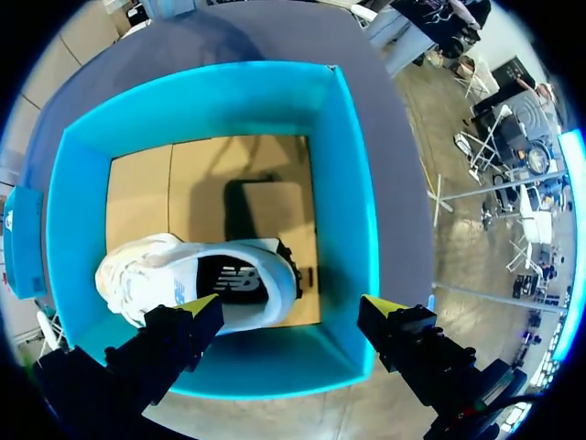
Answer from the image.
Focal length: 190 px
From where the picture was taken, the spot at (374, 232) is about 5 in away.
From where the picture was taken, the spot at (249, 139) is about 10 in away.
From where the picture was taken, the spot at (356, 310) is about 6 in away.
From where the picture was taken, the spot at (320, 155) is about 9 in away.
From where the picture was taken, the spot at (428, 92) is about 54 in away.
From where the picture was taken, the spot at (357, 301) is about 6 in away.
